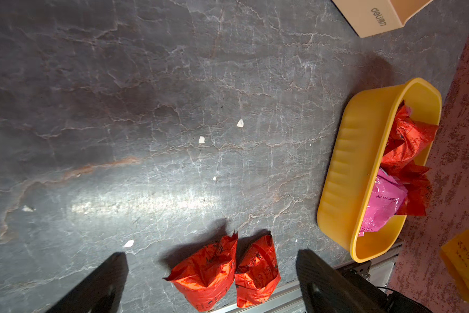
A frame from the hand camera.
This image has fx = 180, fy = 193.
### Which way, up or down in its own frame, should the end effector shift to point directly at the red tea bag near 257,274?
down

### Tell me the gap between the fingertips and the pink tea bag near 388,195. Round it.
about 26 centimetres

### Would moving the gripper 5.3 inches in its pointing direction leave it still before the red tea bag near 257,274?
no

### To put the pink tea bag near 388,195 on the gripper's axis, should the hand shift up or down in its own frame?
down

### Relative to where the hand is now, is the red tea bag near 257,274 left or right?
right

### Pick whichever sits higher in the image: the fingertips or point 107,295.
the fingertips

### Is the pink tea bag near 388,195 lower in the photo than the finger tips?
no

